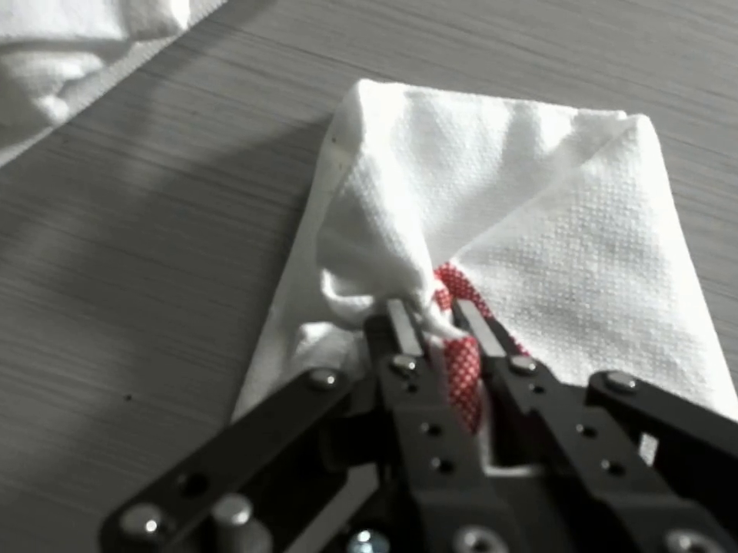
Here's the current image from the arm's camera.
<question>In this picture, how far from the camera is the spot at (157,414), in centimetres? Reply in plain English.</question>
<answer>19.1 cm from the camera.</answer>
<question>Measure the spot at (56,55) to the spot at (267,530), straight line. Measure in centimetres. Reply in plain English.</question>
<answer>Around 14.5 cm.</answer>
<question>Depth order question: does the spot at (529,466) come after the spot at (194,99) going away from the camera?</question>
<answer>nope</answer>
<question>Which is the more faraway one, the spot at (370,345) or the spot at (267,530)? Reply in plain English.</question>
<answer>The spot at (370,345) is farther.</answer>
